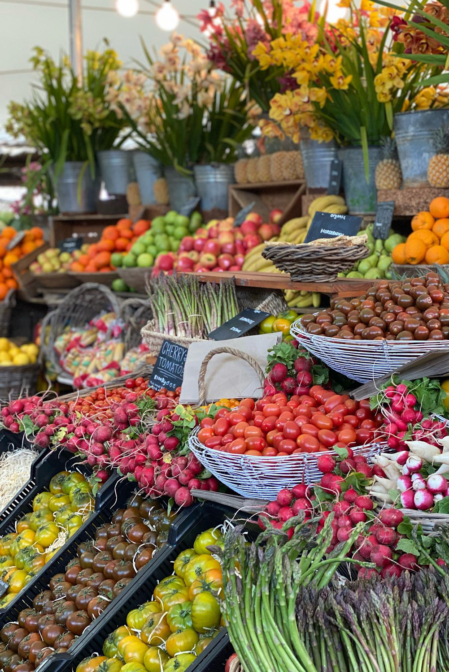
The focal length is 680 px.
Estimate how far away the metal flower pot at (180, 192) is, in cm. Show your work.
Opposite edges: (171, 167), (179, 212)
True size ≈ 34.9 cm
Size in pixels = √((179 − 171)² + (212 − 167)²) = 46 px
Distance = focal length × true size ÷ size in pixels = 680 × 34.9 ÷ 46 = 515.9 cm
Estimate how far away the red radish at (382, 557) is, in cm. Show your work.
Opposite edges: (381, 544), (381, 567)
True size ≈ 4.9 cm
Size in pixels = 567 − 544 = 23 px
Distance = focal length × true size ÷ size in pixels = 680 × 4.9 ÷ 23 = 144.9 cm
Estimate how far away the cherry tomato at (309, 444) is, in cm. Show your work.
Opposite edges: (297, 443), (319, 443)
True size ≈ 5.7 cm
Size in pixels = 319 − 297 = 22 px
Distance = focal length × true size ÷ size in pixels = 680 × 5.7 ÷ 22 = 176.2 cm
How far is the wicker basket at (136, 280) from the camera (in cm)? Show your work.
Opposite edges: (116, 272), (151, 272)
True size ≈ 24.4 cm
Size in pixels = 151 − 116 = 35 px
Distance = focal length × true size ÷ size in pixels = 680 × 24.4 ÷ 35 = 474.1 cm
